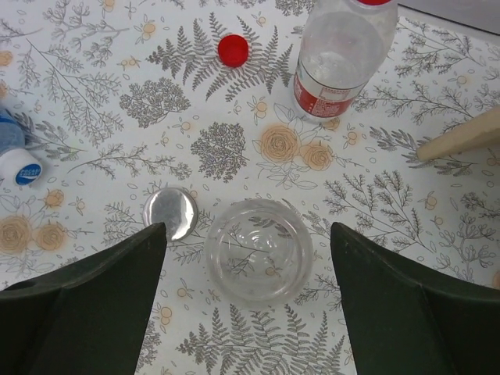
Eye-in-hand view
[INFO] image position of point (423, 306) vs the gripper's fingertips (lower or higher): lower
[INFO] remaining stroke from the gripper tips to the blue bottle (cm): 11.2
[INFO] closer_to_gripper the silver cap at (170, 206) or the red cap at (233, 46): silver cap
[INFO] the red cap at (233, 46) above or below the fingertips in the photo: above
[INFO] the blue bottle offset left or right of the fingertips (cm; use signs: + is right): -21.0
